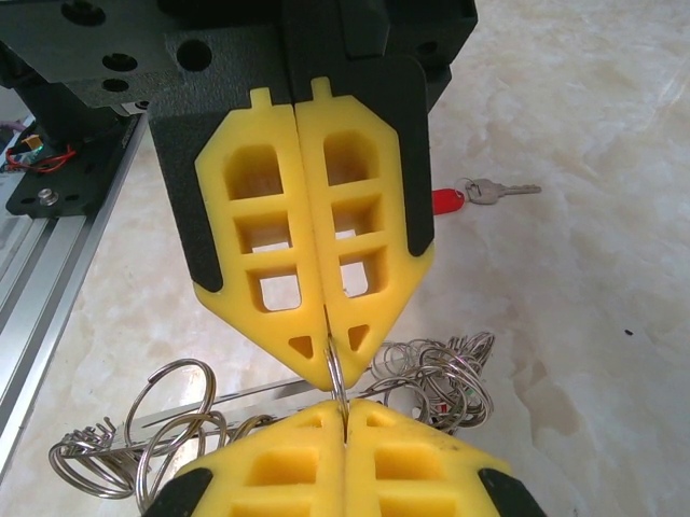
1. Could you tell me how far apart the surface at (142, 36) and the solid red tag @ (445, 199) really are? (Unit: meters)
0.249
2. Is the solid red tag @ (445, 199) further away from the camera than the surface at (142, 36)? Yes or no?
yes
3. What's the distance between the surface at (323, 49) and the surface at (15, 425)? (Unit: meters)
0.261
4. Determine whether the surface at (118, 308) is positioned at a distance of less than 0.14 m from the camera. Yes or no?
no
